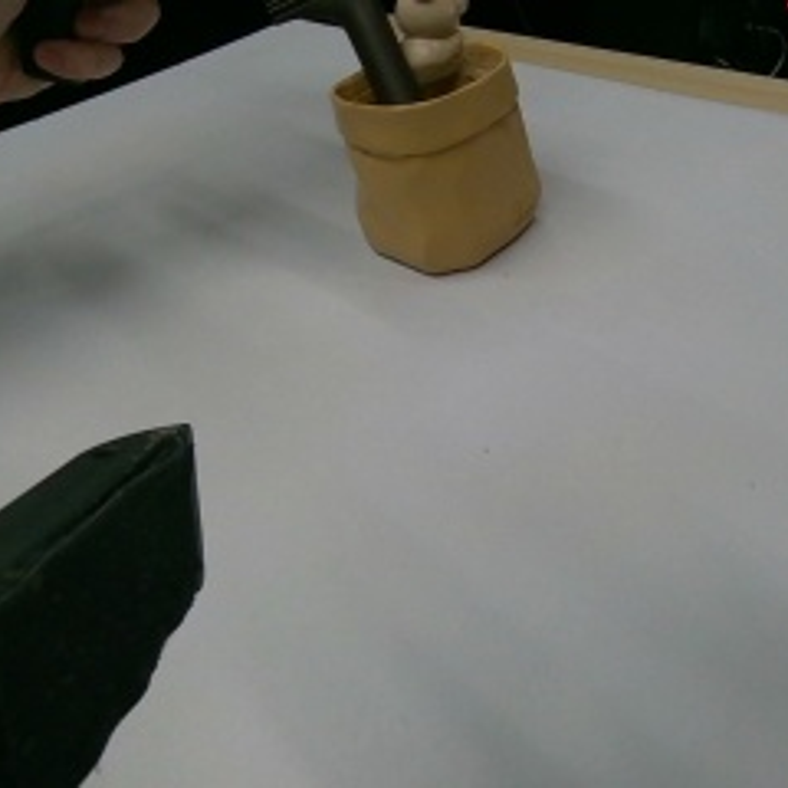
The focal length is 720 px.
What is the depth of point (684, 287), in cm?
28.8
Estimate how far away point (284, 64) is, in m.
0.570
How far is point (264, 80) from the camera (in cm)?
54.7
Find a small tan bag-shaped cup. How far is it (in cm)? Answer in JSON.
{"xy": [438, 149], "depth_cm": 28.0}
